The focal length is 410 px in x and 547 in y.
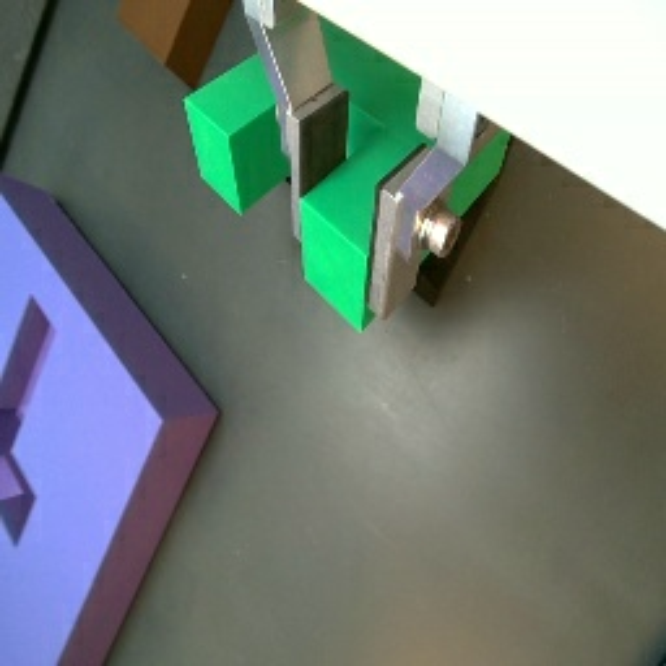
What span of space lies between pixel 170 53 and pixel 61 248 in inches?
5.14

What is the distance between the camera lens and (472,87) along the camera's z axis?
0.074 m

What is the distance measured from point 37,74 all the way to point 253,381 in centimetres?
31.3

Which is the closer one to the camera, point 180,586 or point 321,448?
point 321,448

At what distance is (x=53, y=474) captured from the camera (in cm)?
25.8

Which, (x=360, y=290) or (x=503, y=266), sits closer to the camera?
(x=360, y=290)

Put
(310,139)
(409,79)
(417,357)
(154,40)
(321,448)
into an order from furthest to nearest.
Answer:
1. (154,40)
2. (321,448)
3. (417,357)
4. (409,79)
5. (310,139)

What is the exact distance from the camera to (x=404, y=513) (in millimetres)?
222

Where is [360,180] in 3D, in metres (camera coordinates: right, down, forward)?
(0.013, -0.044, 0.153)

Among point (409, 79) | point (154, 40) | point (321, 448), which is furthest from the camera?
point (154, 40)

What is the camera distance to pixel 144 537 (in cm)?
26.6

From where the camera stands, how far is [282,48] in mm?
126

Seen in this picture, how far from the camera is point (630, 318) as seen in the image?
18.5 centimetres

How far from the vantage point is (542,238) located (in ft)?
0.659

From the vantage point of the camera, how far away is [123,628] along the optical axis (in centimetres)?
30.0

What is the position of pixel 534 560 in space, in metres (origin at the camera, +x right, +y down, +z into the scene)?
(0.102, 0.082, 0.196)

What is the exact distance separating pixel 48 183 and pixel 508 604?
1.382ft

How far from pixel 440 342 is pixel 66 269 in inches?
9.73

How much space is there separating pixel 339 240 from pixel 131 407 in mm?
157

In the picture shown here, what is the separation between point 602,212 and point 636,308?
0.121ft

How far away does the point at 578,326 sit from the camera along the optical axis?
193 millimetres

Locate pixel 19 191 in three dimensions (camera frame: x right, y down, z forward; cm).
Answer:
(-23.8, -8.4, 31.3)

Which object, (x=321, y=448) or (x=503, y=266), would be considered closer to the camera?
(x=503, y=266)
